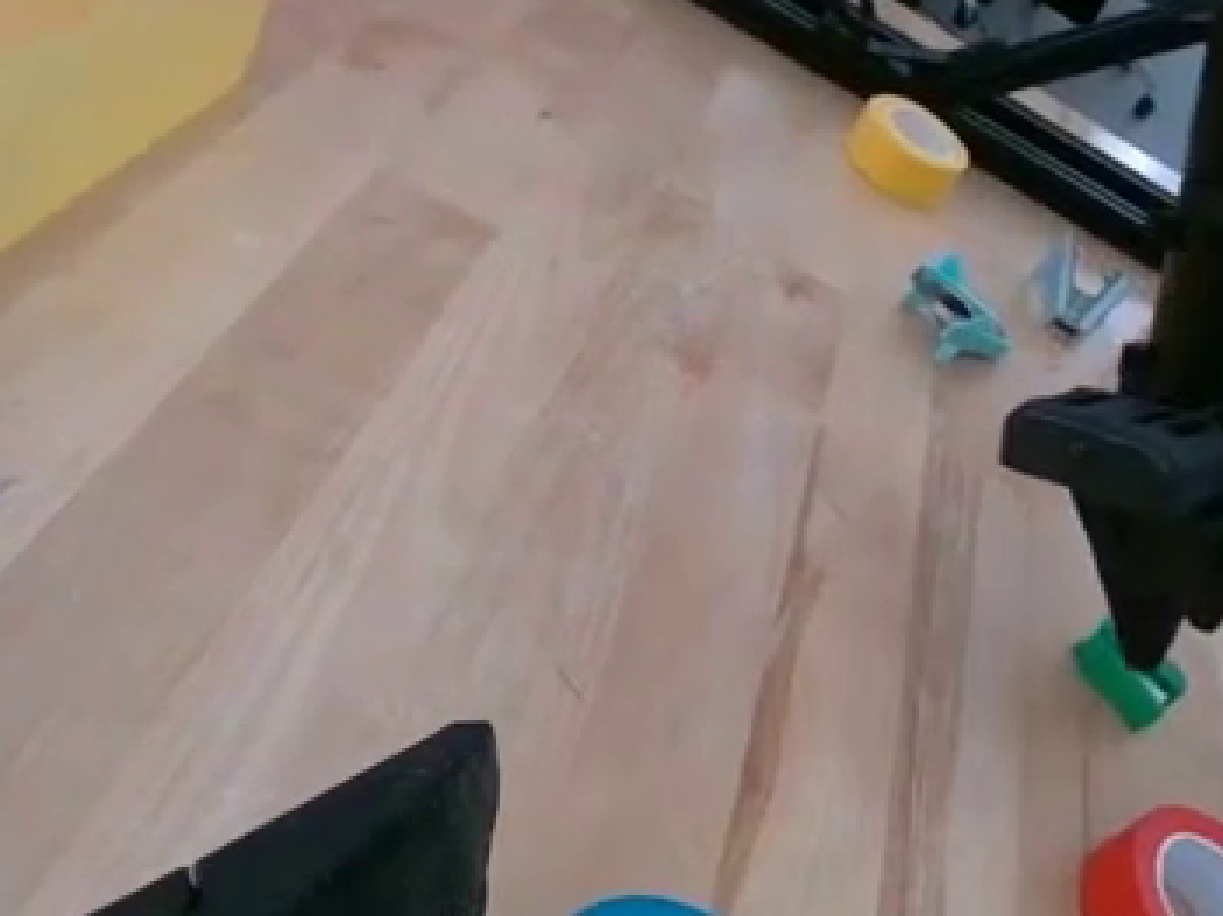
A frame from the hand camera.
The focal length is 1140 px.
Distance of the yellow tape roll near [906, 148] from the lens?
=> 57.2 centimeters from the camera.
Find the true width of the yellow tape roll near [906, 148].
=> Maybe 5.9 centimeters.
